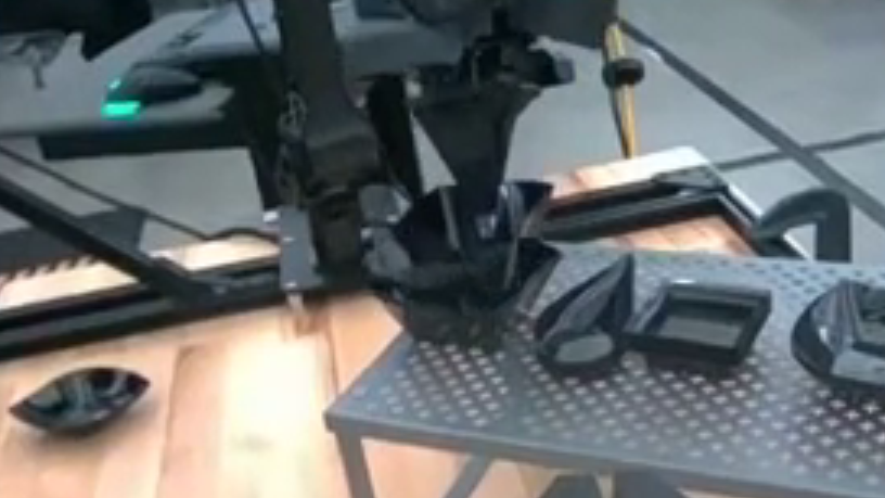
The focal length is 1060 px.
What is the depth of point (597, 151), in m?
3.207
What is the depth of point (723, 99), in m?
3.666
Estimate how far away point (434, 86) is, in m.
0.600
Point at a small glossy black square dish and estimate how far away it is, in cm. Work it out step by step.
Position in the image: (694, 330)
Opposite edges: (636, 320), (756, 333)
Size in the image = sqrt((756 - 636)**2 + (333 - 320)**2) = 121 px
Real size ~ 6.3 cm
Distance from the camera = focal length * real size / size in the image = 1060 * 6.3 / 121 = 55.2 cm
